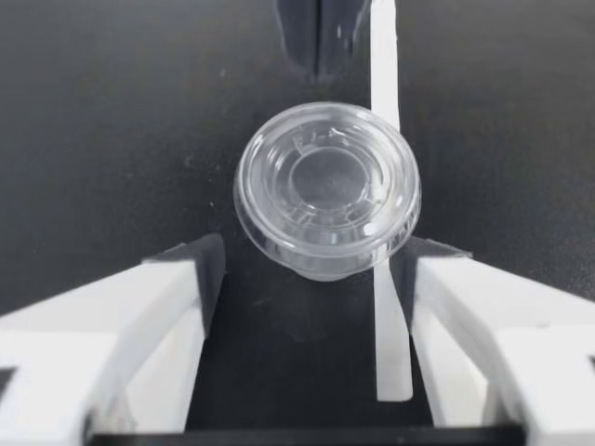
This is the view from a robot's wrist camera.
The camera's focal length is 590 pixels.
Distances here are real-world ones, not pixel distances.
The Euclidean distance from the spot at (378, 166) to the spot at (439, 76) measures 7.1 centimeters.
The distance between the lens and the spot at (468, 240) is 16.7 centimeters.
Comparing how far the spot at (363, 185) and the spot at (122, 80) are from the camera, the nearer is the spot at (363, 185).
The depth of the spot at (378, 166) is 13.9 centimeters.
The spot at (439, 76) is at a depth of 19.5 centimeters.
